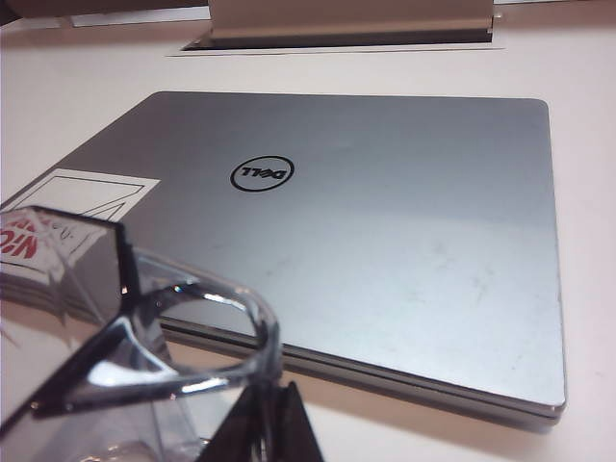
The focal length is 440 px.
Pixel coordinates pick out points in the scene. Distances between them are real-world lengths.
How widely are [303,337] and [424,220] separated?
0.087 m

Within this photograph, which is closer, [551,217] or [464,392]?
[464,392]

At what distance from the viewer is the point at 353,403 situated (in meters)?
0.172

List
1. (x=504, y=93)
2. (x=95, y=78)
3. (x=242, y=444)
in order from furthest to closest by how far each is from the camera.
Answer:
(x=95, y=78), (x=504, y=93), (x=242, y=444)

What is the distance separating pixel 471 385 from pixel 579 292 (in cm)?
8.5

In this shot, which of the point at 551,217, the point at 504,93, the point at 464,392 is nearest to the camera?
the point at 464,392

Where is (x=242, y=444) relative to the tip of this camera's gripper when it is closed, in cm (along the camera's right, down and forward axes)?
(-0.4, 0.1, -1.7)

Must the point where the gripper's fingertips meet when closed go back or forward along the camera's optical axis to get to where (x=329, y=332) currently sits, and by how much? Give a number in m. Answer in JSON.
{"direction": "forward", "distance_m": 0.079}

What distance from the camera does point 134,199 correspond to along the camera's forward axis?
26.7 centimetres

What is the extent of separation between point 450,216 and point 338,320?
8.3 centimetres

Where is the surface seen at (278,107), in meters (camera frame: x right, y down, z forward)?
(-0.027, -0.095, 0.342)

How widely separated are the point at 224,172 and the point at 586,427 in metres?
0.223

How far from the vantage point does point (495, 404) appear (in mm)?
150

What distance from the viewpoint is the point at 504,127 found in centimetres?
27.6

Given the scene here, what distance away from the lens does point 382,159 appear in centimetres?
26.6

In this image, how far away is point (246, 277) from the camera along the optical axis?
0.669 ft

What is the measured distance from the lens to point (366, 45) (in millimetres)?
496

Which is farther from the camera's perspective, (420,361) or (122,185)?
(122,185)

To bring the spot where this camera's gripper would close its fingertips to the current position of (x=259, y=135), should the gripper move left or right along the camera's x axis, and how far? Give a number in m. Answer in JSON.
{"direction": "left", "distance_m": 0.029}

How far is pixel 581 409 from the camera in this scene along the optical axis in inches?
6.26

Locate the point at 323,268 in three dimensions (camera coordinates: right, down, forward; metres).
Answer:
(0.005, 0.018, 0.202)

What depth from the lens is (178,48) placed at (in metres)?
0.573

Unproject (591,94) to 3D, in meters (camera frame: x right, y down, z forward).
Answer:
(0.212, -0.103, 0.335)

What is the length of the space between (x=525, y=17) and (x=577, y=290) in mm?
407

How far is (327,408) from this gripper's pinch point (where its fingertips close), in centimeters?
8.4

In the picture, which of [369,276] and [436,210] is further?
[436,210]
